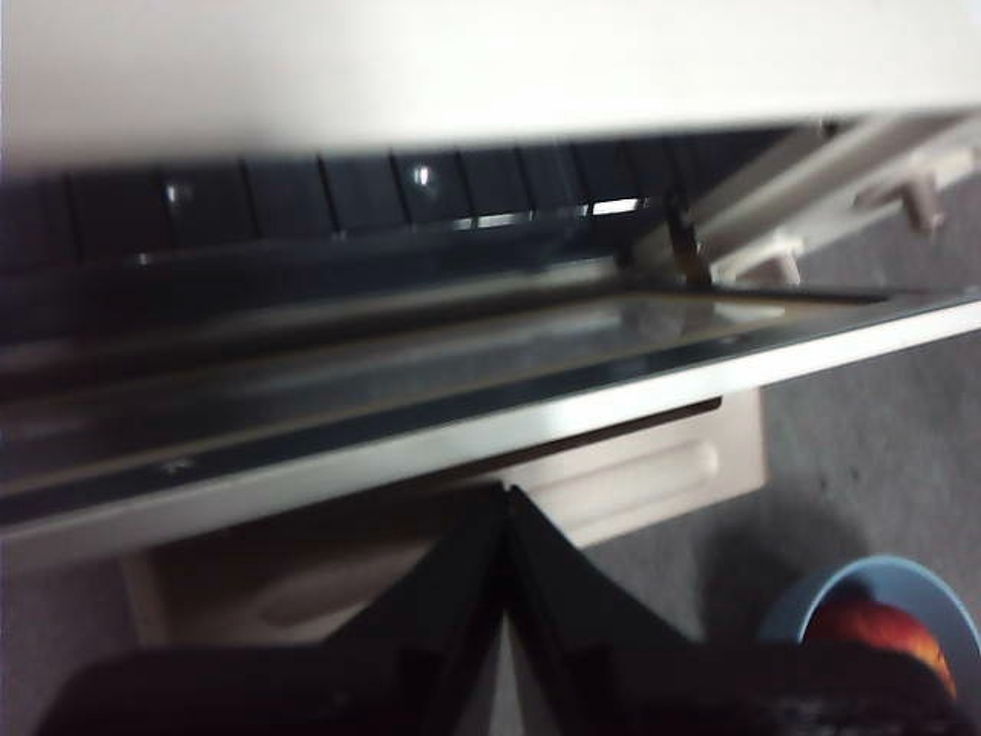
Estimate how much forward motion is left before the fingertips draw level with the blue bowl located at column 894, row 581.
About 16.2 cm along the axis.
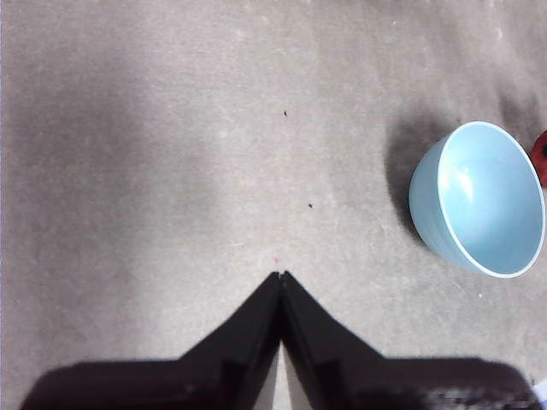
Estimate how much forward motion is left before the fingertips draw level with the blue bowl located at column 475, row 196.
About 22.5 cm along the axis.
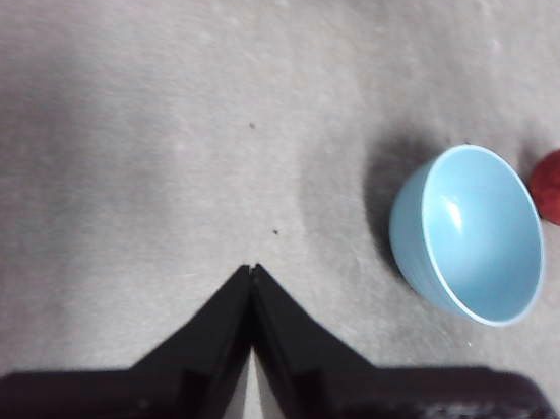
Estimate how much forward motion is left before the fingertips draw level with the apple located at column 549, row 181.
About 27.5 cm along the axis.
